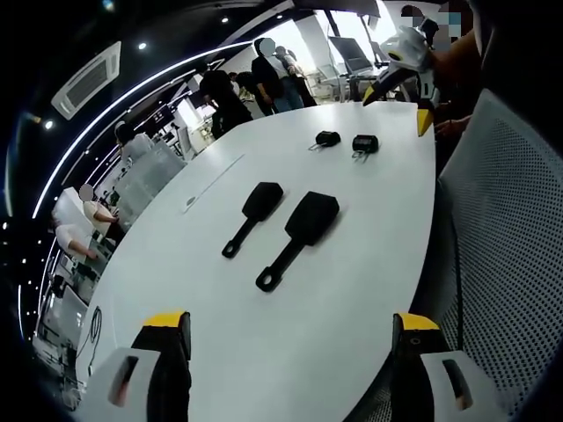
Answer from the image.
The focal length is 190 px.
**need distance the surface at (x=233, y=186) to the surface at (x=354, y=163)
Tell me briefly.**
Around 29.8 cm.

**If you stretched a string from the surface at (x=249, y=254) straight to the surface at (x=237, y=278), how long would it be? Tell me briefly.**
Roughly 4.2 cm.

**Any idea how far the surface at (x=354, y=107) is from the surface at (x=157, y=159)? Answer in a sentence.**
It's about 109.7 cm.

